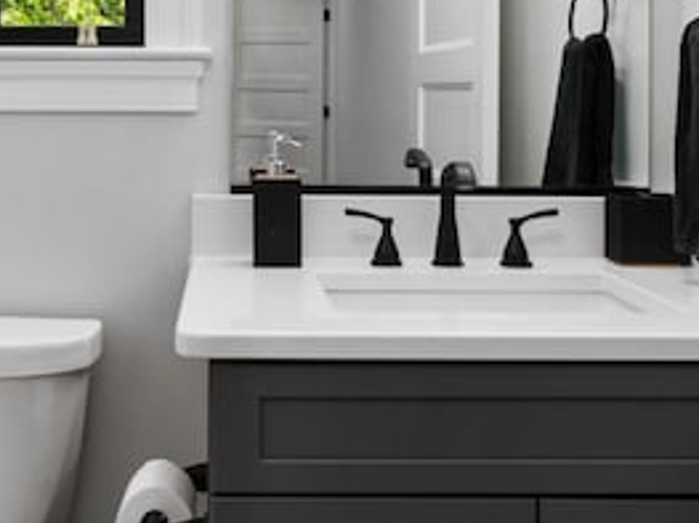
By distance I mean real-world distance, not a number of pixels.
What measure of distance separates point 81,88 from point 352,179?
480mm

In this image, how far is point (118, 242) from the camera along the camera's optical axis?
6.42ft

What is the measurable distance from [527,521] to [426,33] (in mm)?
899

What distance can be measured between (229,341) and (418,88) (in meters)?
0.81

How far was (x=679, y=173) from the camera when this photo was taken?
1.69 m

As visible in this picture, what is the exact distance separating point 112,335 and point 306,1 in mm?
651

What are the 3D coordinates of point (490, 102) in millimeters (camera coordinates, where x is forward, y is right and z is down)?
(1912, 231, -264)

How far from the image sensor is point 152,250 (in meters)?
1.96

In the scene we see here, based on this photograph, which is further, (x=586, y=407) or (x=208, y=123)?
(x=208, y=123)

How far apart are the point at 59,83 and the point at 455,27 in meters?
0.67

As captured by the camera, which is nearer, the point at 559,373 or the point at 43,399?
the point at 559,373

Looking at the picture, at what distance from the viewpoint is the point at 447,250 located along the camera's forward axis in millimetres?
1852

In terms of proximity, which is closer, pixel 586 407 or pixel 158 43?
pixel 586 407

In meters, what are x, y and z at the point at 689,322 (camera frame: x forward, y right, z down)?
(1.35, 0.39, 0.07)

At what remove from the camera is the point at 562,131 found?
193 centimetres

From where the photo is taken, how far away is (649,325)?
1.34 m

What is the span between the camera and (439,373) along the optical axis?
1260 millimetres

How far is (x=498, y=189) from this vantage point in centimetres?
194

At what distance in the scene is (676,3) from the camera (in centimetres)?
190

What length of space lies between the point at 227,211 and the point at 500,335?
79cm

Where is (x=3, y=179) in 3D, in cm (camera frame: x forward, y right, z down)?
(193, -58, -14)
